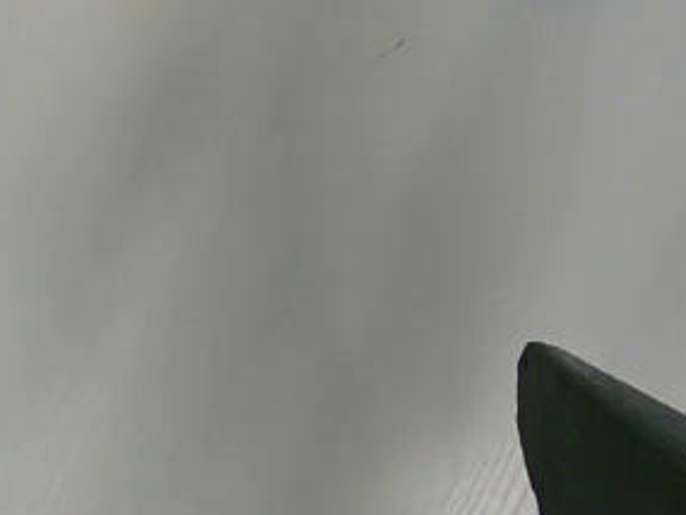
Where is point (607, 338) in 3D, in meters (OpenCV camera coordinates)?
(0.082, 0.025, 0.302)

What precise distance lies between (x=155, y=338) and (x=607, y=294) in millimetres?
146

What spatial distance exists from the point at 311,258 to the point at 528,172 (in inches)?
2.94

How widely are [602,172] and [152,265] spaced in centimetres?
14.9

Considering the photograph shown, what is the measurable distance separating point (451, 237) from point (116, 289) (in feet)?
0.37

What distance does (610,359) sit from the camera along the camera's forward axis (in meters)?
0.30

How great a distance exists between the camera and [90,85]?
32.1cm

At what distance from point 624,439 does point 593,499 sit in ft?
0.04

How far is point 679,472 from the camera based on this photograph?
0.10m

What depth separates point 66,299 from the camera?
0.32 meters

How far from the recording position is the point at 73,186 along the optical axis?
318mm

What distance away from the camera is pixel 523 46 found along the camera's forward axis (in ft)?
1.02

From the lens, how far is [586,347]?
0.30 meters

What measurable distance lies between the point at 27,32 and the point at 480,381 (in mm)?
196

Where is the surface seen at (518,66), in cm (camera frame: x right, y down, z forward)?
(5.6, -6.2, 31.1)

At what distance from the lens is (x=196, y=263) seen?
1.027 feet

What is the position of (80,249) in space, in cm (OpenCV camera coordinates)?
(-9.0, -0.3, 31.6)

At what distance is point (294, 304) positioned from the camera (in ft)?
1.02
